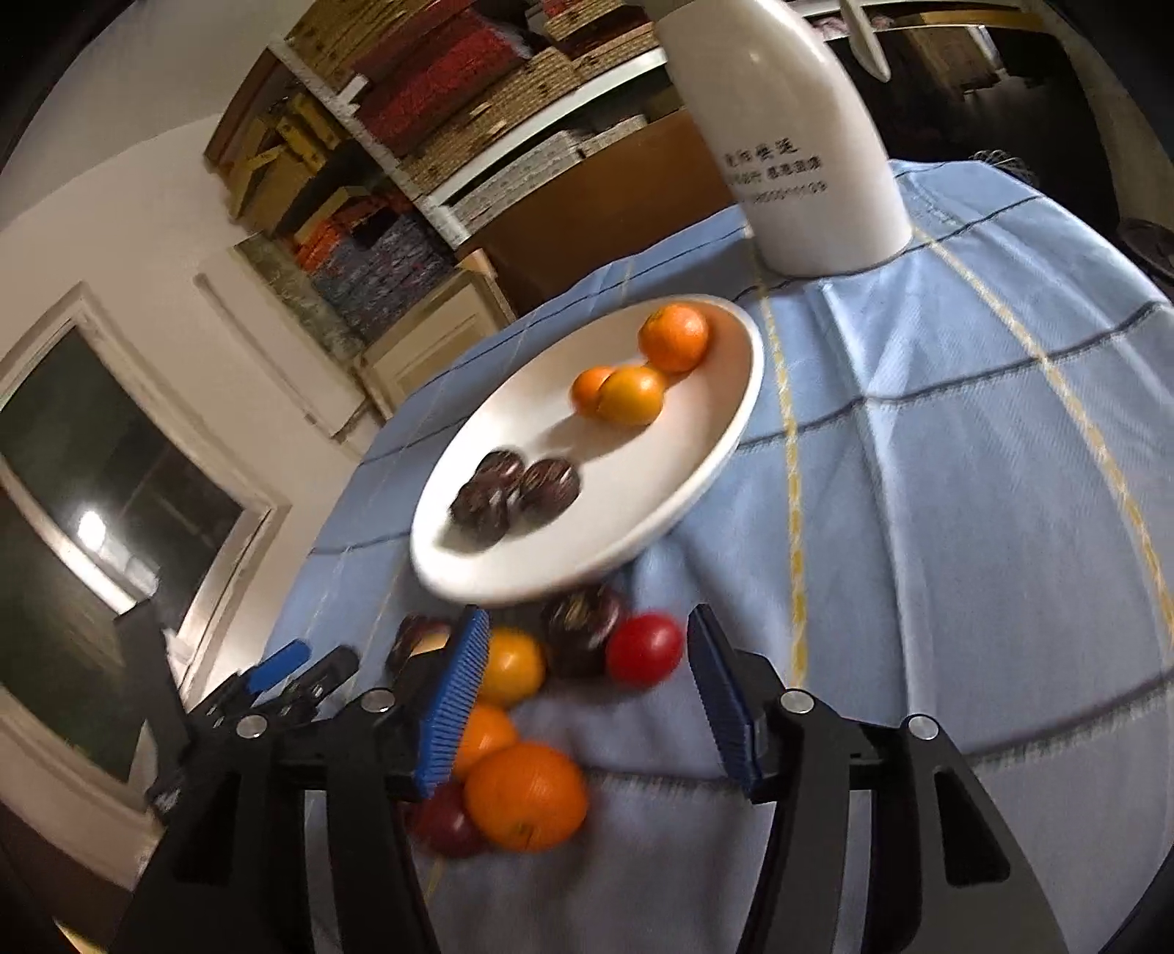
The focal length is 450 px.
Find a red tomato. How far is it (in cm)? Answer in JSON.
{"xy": [646, 649], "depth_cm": 15.9}
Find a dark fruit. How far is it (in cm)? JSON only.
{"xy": [582, 630], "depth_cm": 18.4}
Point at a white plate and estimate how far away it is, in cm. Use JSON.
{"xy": [660, 483], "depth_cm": 23.4}
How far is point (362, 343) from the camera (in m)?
1.492
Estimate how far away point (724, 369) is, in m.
0.250
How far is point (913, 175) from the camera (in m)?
0.281
